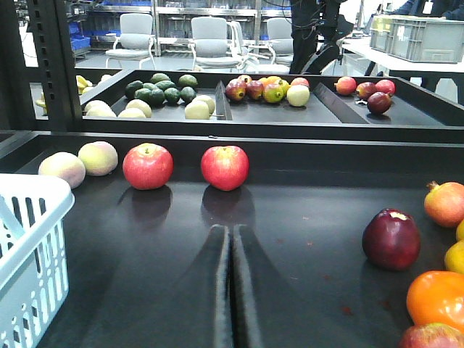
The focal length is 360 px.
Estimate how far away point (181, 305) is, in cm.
7.2
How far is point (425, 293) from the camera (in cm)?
41.0
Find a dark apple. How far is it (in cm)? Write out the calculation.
Position in the image: (391, 239)
Opposite edges: (391, 209), (391, 270)
Span in pixels = 270 − 209 = 61 px
Physical span ≈ 8.6 cm
Distance from the camera = focal length × physical span / span in pixels = 360 × 8.6 / 61 = 50.8 cm
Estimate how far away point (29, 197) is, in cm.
44.3
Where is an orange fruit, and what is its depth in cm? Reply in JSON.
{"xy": [437, 299], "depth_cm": 39.5}
